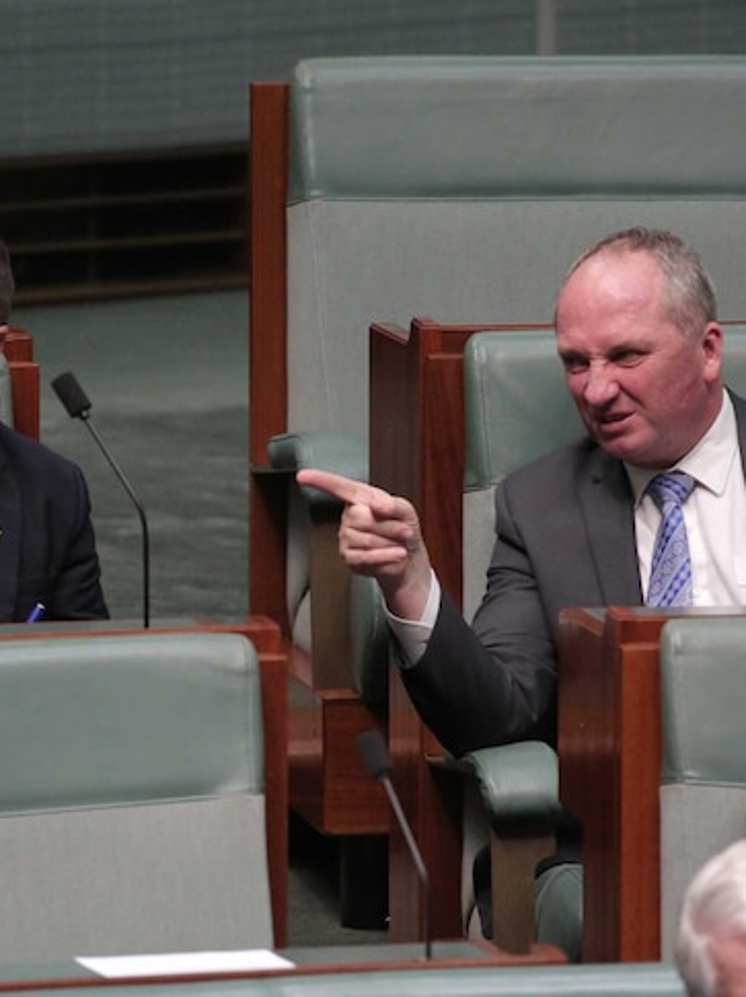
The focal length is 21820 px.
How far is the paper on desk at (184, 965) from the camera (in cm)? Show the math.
Edges: (82, 968), (290, 960)
Actual span ≈ 18.6 cm
Span in pixels = √((290 - 82)² + (968 - 960)²) = 208 px
Distance = focal length · actual span / span in pixels = 21820 · 18.6 / 208 = 1951.2 cm
